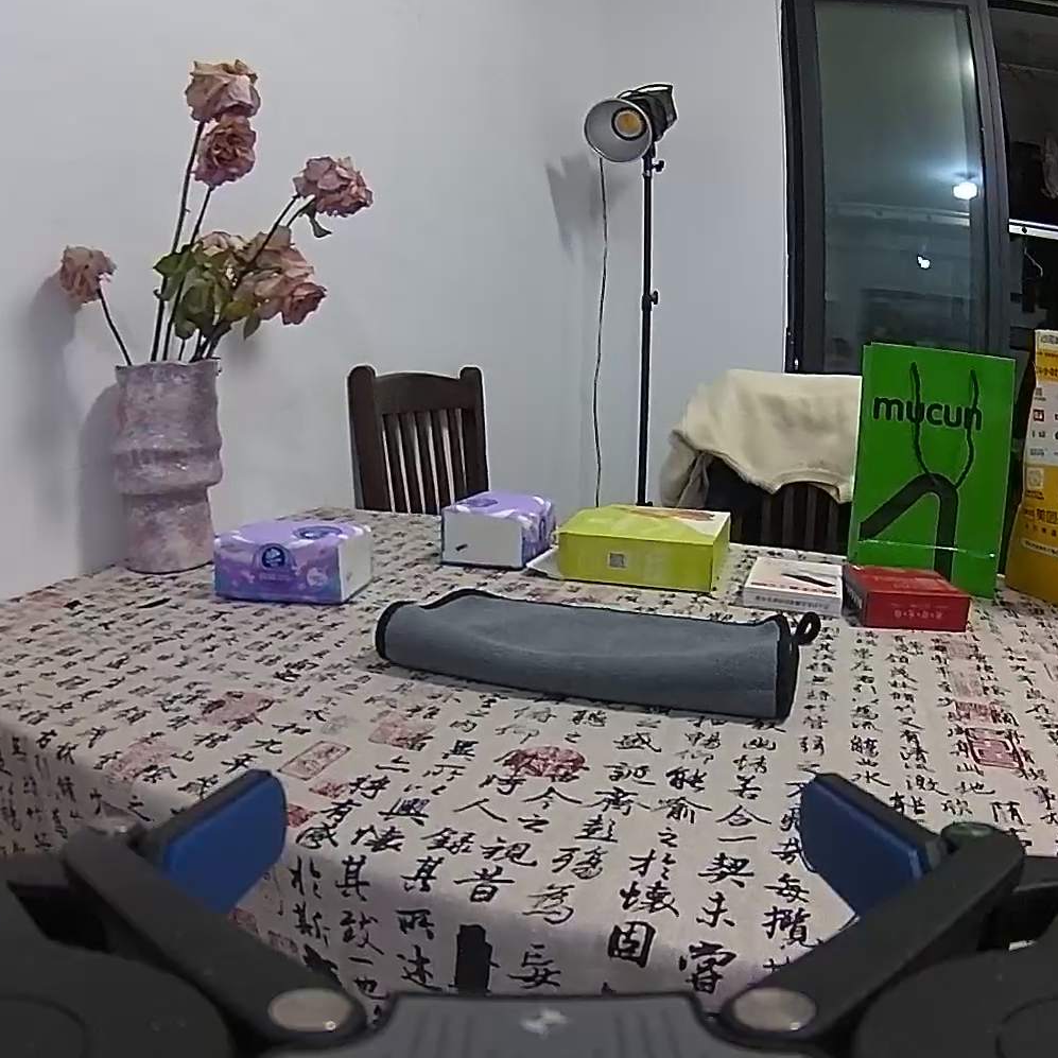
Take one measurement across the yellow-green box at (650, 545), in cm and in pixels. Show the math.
True size ≈ 17.3 cm
Endpoints: (558, 536), (725, 554)
Apparent size = √((725 - 558)² + (554 - 536)²) = 168 px
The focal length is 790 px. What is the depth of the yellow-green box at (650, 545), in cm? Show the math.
Depth = focal length × true size / apparent size = 790 × 17.3 / 168 = 81.4 cm
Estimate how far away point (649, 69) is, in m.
2.054
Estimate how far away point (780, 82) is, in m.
1.943
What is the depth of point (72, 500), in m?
0.808
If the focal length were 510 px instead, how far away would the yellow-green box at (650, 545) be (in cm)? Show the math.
Depth = focal length × true size / apparent size = 510 × 17.3 / 168 = 52.5 cm
